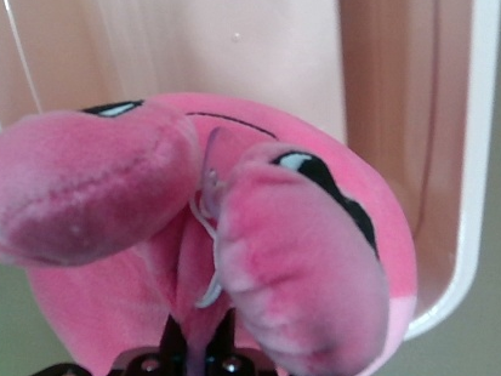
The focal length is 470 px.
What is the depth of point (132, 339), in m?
0.146
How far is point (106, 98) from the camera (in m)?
0.339
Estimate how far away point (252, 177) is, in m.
0.116
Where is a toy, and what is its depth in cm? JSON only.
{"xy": [183, 206], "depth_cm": 13.0}
